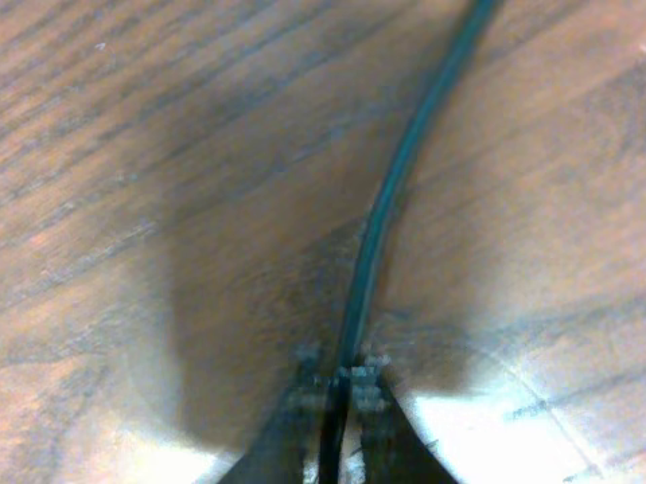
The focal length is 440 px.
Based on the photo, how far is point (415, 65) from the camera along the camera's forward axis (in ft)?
0.282

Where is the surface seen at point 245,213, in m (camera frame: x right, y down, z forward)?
(-0.016, -0.006, 0.091)

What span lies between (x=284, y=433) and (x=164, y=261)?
4.8cm

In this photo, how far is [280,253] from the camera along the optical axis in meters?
0.092

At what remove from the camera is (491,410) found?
0.316 feet

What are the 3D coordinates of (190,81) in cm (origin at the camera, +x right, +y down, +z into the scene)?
(-2.7, -3.2, 8.8)

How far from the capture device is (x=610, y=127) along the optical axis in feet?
0.284

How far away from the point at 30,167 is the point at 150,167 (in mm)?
26

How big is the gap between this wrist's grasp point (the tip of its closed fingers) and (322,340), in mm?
13

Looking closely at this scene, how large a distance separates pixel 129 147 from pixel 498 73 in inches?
3.00

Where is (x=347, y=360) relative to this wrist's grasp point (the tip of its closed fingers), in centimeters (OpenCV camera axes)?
(0.5, -0.8, 0.0)

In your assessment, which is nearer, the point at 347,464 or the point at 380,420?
the point at 380,420

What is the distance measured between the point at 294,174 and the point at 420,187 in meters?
0.026

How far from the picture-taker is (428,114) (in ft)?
0.286

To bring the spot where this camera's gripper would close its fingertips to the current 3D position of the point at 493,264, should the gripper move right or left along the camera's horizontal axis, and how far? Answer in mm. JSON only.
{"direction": "right", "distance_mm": 35}

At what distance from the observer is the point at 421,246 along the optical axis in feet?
0.300

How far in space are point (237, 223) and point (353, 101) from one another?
1.36 inches

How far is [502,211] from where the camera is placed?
9.0cm

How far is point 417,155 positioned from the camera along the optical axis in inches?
3.48

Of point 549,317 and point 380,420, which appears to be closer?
point 380,420

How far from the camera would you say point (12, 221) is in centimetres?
9.3

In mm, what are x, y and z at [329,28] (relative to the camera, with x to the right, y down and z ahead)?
(1, -42, 86)

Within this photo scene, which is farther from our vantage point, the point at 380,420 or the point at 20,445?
the point at 20,445

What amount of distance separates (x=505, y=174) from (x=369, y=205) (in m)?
0.028
